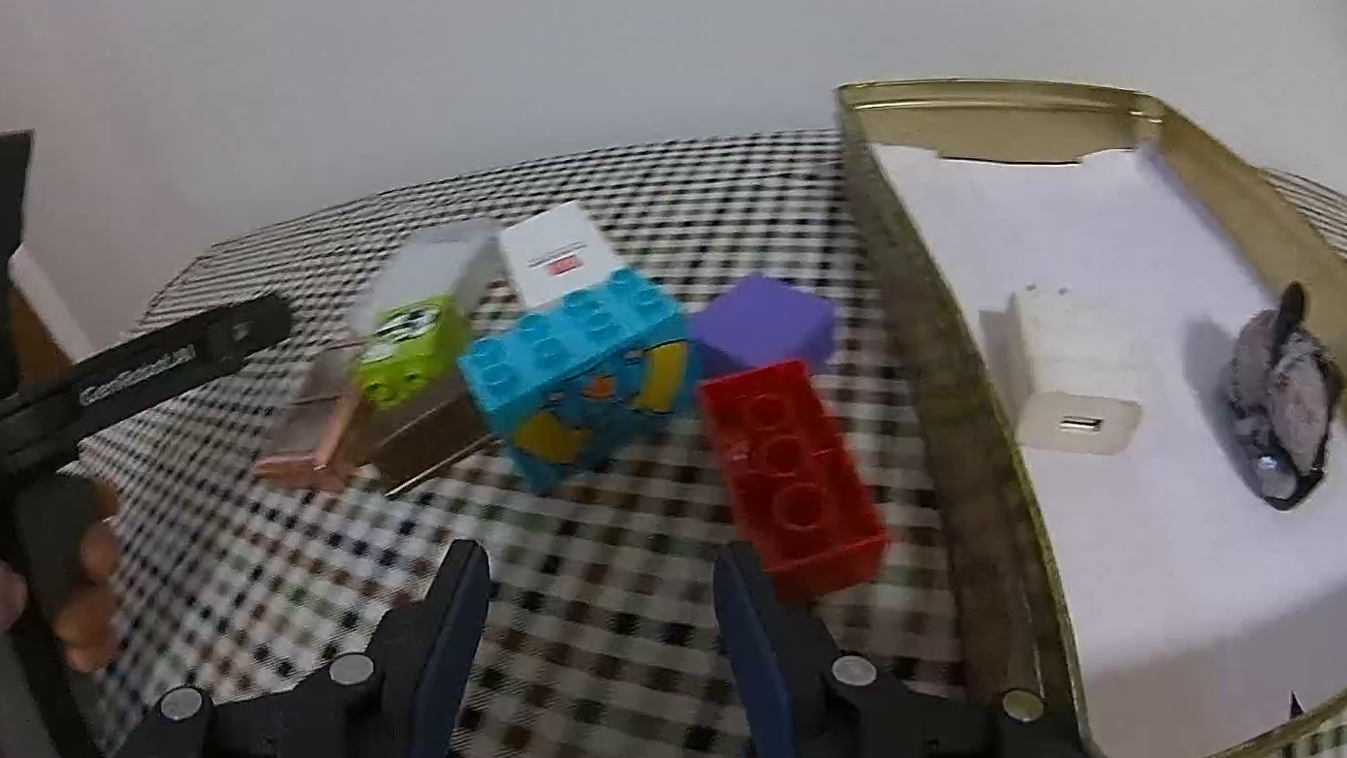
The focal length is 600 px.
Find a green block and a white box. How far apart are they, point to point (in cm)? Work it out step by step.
Green block: at (416, 339), depth ≈ 19.1 cm
White box: at (555, 251), depth ≈ 21.4 cm
Gap across the image ≈ 5.6 cm
Depth gap = 21.4 - 19.1 = 2.3 cm
Total distance = sqrt(gap across the image^2 + depth gap^2) = sqrt(5.6^2 + 2.3^2) = 6.1 cm
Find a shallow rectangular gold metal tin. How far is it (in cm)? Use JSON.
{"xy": [1040, 637], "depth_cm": 6.9}
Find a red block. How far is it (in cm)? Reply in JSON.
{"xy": [803, 505], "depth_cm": 12.3}
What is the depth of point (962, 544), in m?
0.113
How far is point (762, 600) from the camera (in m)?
0.090
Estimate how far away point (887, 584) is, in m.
0.121
